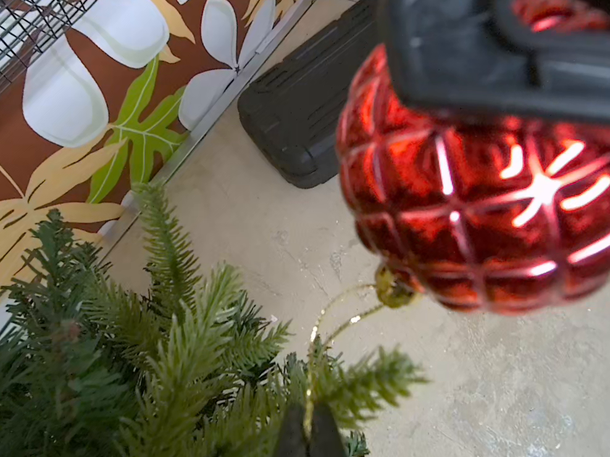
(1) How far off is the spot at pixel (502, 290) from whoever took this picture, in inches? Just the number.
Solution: 2.5
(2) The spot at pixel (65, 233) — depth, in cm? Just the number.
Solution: 20.3
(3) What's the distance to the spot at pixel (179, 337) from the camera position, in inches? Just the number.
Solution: 5.5
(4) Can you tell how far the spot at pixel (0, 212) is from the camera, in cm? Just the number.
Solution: 43.9
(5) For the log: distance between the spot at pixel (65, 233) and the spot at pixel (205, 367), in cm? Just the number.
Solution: 11.4
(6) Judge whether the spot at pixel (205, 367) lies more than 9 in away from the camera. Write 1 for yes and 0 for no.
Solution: 0
